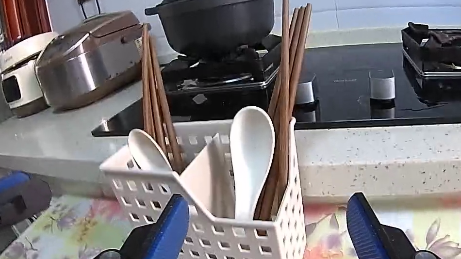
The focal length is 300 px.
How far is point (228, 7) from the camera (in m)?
0.467
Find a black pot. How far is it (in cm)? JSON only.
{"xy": [218, 16], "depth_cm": 47.1}
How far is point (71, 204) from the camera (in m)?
0.434
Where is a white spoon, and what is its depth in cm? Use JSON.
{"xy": [253, 139], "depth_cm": 22.6}
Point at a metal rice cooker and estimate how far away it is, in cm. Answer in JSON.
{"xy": [96, 56], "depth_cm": 63.9}
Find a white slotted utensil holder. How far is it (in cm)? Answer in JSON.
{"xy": [242, 257], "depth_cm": 21.9}
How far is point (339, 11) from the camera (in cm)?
75.8
